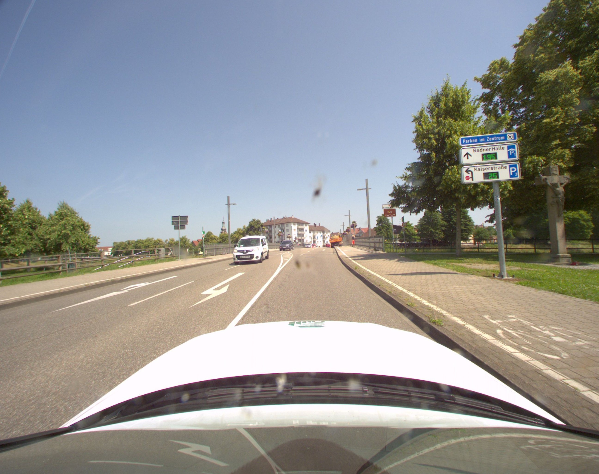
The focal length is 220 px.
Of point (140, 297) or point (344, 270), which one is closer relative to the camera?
point (140, 297)

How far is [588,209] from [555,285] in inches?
487

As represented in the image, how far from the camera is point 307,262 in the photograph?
43.5 ft

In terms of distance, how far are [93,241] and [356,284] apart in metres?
38.3

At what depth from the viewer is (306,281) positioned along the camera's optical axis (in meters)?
7.50

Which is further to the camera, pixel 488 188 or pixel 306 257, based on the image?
pixel 306 257

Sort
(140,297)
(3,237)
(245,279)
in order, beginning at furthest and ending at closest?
(3,237) → (245,279) → (140,297)

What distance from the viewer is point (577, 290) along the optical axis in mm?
4454

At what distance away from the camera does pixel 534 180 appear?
961 cm

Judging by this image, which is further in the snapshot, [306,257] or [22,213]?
[306,257]

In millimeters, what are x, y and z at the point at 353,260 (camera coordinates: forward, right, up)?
(12412, 2787, -1362)

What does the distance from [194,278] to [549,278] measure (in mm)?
11156

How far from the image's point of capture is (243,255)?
1415 centimetres

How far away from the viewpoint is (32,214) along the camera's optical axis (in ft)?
33.3

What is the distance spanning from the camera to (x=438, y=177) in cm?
1151

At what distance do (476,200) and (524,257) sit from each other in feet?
12.9

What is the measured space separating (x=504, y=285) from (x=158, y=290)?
31.2 feet

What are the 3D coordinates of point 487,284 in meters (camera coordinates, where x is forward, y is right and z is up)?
(5.53, 4.55, -1.18)

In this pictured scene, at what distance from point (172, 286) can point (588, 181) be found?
17817 mm

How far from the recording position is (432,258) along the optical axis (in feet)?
35.7

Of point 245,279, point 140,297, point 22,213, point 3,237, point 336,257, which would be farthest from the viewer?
point 336,257

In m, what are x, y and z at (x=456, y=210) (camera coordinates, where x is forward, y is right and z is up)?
(12.22, 8.31, 1.37)

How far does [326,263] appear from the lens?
12765 mm
